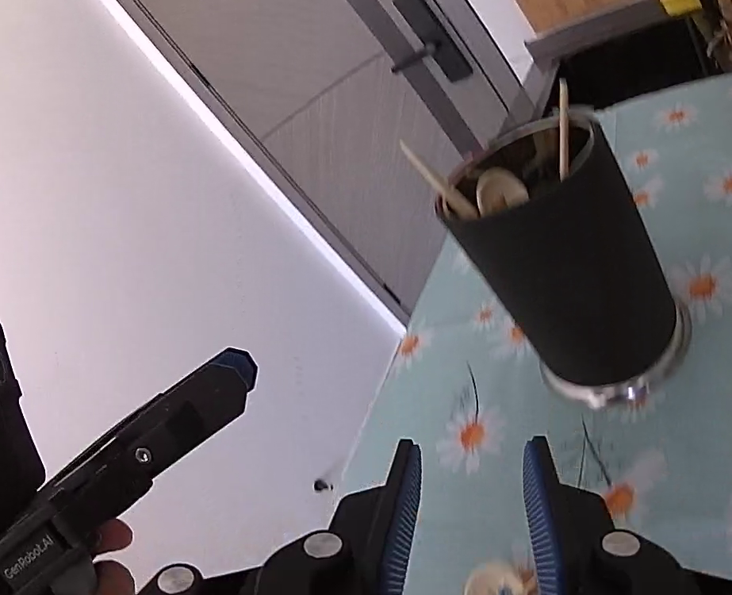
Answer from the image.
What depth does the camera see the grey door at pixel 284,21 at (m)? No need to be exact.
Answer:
1.22 meters or so.
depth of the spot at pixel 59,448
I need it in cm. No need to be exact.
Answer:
Roughly 111 centimeters from the viewpoint.
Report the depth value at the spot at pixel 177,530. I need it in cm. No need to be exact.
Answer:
That's 128 centimeters.
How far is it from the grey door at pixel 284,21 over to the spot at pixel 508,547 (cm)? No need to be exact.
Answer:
My estimate is 138 centimeters.
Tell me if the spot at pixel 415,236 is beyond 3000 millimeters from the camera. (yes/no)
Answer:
no
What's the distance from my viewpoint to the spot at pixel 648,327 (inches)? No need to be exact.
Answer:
It's 10 inches away.
